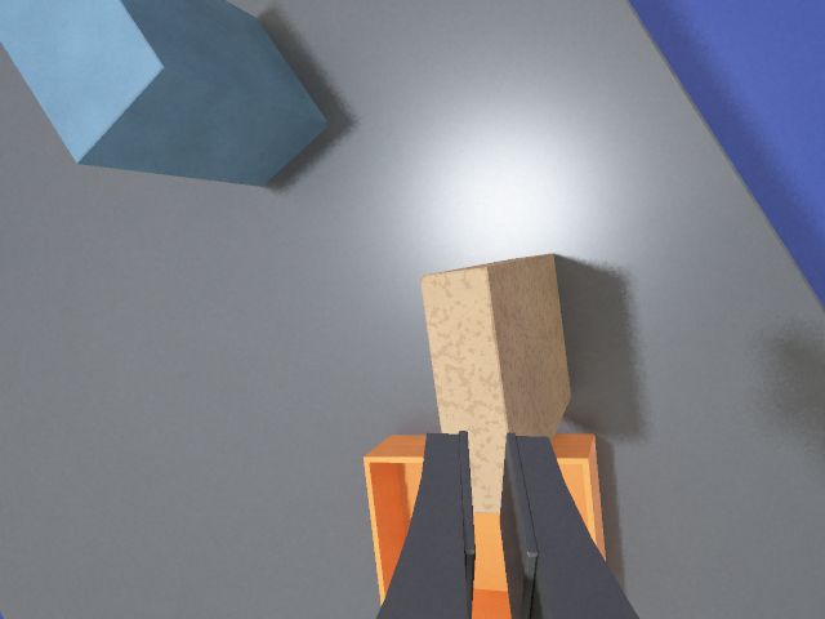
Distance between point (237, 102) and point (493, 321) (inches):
9.0 in
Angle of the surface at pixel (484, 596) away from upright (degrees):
1 deg
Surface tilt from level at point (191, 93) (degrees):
90 deg
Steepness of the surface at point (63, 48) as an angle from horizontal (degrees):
0 deg
